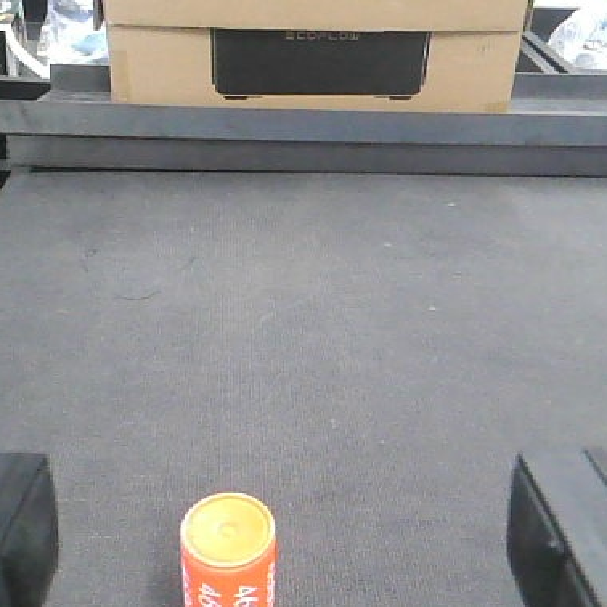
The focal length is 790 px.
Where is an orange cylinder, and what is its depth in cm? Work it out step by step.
Position in the image: (227, 532)
Edges: (183, 582), (273, 582)
Span in the image = 273 - 183 = 90 px
True span ≈ 4.2 cm
Depth = focal length × true span / span in the image = 790 × 4.2 / 90 = 36.9 cm
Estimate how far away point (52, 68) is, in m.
1.08
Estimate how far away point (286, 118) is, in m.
0.86
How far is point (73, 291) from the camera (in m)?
0.69
